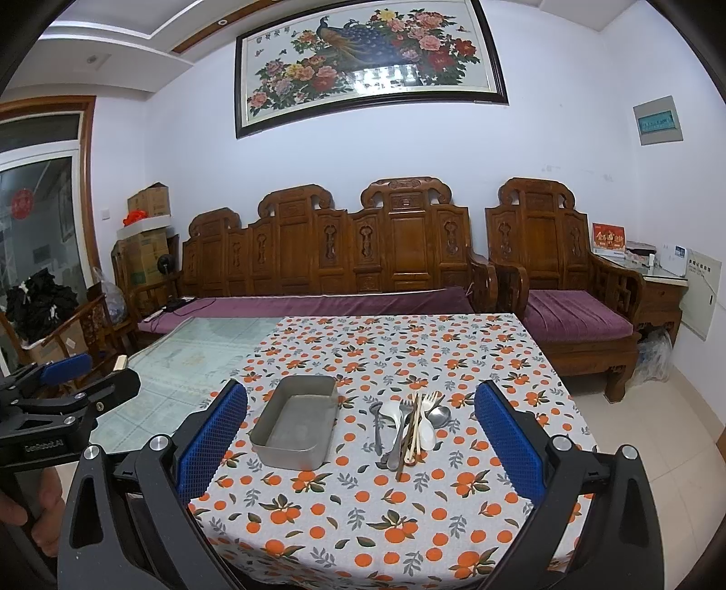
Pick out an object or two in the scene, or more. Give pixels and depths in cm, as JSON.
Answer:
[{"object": "orange-print tablecloth", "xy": [409, 508], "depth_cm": 31.2}, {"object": "empty rectangular metal tin", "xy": [297, 420], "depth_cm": 51.2}]

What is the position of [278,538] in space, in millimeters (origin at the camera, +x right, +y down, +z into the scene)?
(-112, 315, 271)

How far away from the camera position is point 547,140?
3.918 feet

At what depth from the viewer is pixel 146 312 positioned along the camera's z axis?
5.264 ft

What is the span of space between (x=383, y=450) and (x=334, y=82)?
1906 mm

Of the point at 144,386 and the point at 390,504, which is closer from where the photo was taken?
the point at 390,504

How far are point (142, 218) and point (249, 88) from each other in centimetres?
129.6

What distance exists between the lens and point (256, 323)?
1.03 metres

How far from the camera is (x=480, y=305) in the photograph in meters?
1.11

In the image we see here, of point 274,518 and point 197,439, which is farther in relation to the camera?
point 274,518

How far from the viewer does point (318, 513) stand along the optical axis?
315 mm

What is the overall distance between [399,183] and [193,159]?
164.4 centimetres

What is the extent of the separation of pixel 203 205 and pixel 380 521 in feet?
7.43

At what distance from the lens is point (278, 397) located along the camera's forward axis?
537 millimetres

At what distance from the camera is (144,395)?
0.59 meters

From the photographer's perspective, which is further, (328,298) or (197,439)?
(328,298)

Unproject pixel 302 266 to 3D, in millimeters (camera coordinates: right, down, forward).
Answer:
(-362, -246, 1696)

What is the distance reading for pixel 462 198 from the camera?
1.46 metres
